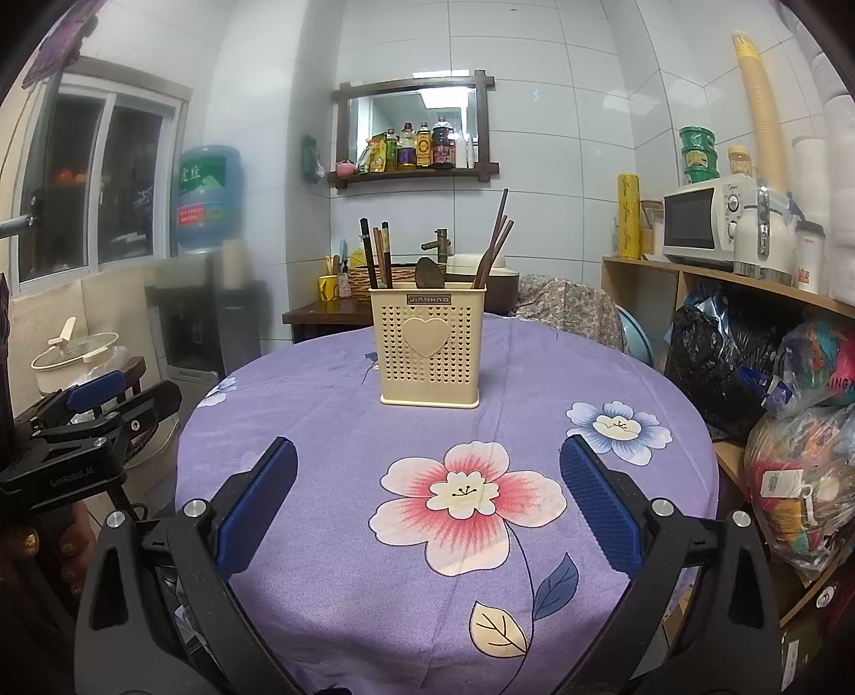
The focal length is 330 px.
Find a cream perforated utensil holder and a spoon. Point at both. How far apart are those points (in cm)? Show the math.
Cream perforated utensil holder: at (426, 331), depth ≈ 39.7 cm
Spoon: at (428, 276), depth ≈ 41.5 cm
Gap in the image plane ≈ 7.2 cm
Depth gap = 41.5 - 39.7 = 1.8 cm
Total distance = √(gap in the image plane² + depth gap²) = √(7.2² + 1.8²) = 7.4 cm
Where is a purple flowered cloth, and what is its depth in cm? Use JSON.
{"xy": [402, 585], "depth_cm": 17.6}
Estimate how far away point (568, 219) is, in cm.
131.1
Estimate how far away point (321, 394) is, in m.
0.46
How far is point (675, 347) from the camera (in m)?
0.68
